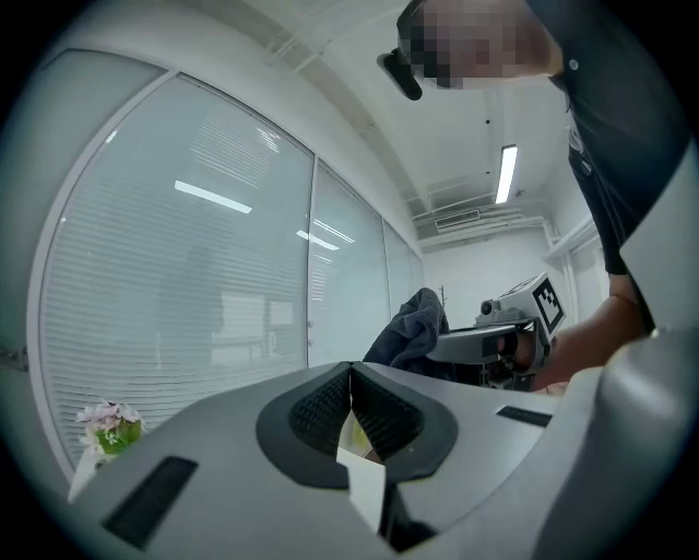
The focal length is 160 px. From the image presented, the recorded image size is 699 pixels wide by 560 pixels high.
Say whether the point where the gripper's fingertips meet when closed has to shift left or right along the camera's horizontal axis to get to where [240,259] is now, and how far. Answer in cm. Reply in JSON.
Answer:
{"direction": "left", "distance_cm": 44.5}

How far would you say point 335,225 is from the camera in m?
1.10

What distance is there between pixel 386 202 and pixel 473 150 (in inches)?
60.73

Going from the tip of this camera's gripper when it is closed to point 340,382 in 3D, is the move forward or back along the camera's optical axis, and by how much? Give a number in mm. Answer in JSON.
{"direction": "back", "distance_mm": 20}

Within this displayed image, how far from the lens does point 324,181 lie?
1.08 m

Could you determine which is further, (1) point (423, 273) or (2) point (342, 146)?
(1) point (423, 273)

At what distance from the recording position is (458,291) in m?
2.80

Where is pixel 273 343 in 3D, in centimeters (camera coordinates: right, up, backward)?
(-33.1, -26.8, -64.9)

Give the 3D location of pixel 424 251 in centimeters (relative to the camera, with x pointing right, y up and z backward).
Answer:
(158.1, 65.8, -335.1)

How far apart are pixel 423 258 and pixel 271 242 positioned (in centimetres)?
324.5

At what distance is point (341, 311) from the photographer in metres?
1.01

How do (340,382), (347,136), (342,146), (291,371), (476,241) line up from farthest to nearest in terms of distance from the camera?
1. (476,241)
2. (347,136)
3. (342,146)
4. (291,371)
5. (340,382)

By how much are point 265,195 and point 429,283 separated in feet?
10.43

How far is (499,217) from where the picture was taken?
7.480 ft

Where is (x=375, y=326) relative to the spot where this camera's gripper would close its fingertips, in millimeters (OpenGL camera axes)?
(191, -312, -1203)

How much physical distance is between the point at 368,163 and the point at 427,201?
151.4 centimetres

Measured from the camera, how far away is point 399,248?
83.04 inches

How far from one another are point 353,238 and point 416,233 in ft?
7.73

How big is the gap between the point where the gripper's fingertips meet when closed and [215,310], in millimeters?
617

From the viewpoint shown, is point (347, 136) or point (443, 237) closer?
point (347, 136)

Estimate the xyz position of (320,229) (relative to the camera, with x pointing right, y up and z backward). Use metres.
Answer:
(-0.184, 0.321, -0.974)

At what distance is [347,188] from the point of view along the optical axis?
1310 mm

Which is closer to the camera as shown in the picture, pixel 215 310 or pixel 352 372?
pixel 352 372

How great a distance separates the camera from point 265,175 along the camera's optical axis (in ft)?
2.31

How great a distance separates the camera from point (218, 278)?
0.51 m

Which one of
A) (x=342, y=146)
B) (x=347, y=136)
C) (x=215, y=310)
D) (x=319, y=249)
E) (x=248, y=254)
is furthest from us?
(x=347, y=136)

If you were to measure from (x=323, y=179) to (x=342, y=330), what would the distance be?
1.04m
